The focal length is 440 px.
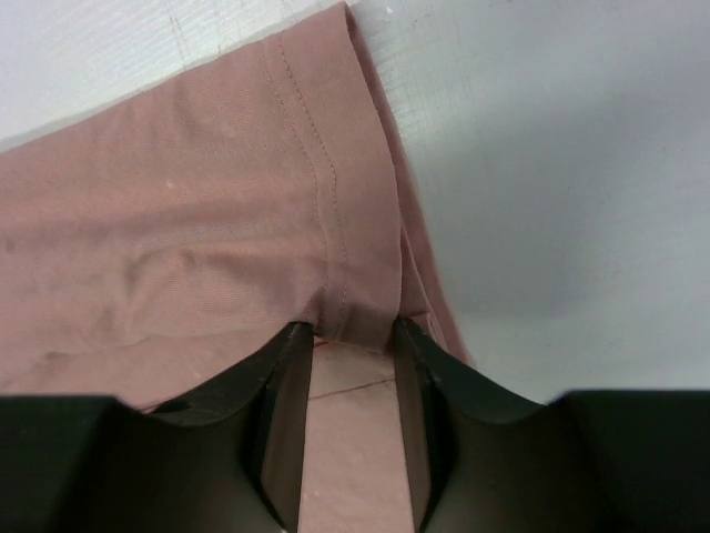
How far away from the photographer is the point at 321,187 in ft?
0.45

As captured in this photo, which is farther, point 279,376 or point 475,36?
point 475,36

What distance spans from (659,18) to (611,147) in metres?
0.03

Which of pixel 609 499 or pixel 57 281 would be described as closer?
pixel 609 499

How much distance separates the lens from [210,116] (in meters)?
0.14

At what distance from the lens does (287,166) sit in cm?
13.8

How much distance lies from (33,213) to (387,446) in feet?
0.54

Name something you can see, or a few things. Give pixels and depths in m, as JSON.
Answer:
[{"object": "t-shirt", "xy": [166, 223], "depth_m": 0.150}]

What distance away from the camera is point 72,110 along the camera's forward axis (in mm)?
147

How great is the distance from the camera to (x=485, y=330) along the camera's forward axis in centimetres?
15.7

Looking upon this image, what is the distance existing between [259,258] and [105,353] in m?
0.09

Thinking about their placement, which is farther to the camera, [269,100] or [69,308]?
[69,308]

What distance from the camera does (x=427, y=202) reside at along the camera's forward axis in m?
0.14

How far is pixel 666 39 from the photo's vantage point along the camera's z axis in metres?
0.12

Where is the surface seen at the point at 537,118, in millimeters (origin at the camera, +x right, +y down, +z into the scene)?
(56, -44, 129)

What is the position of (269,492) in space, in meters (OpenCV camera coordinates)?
(-0.015, 0.042, 0.081)

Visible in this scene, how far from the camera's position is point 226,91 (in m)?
0.13

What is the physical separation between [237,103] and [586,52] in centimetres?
10.2
